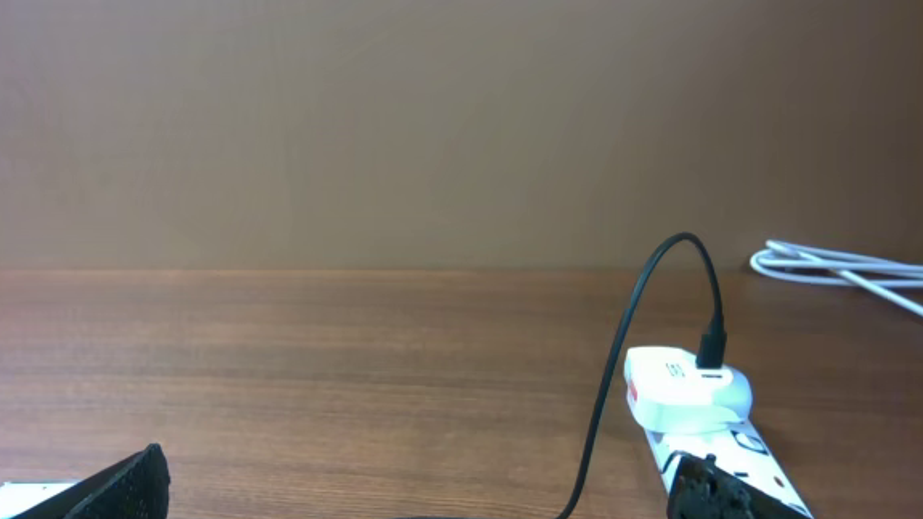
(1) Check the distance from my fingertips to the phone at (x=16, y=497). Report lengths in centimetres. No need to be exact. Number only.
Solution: 37
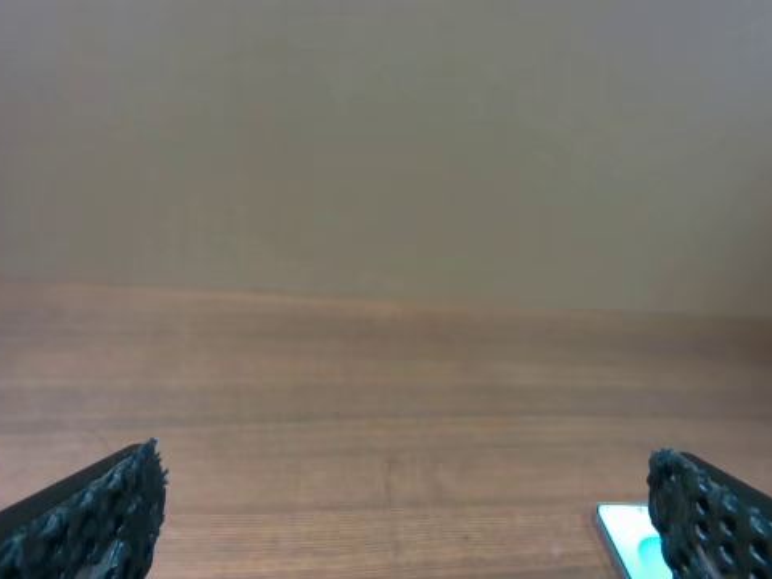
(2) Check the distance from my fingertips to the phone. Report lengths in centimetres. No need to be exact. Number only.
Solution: 33
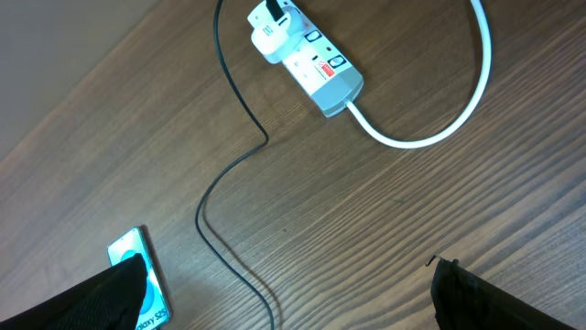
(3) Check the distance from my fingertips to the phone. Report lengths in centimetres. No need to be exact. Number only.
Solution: 43
